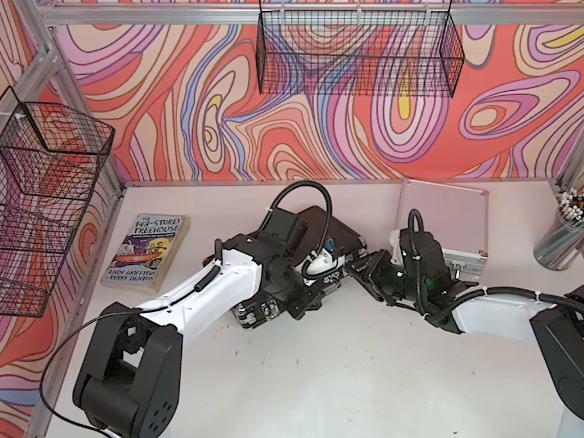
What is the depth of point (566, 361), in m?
0.503
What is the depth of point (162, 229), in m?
1.094
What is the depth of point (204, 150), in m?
1.185
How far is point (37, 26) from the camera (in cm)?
89.9
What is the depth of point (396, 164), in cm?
123.0
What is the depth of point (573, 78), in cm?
104.1
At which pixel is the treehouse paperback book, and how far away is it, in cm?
(149, 249), 105.4 cm
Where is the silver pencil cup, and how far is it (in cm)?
(579, 211), 92.8 cm
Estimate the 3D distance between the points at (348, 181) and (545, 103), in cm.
50.5
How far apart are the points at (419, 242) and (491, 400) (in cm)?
35.5
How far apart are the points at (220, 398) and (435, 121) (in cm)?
78.1
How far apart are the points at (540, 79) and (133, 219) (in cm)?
99.0
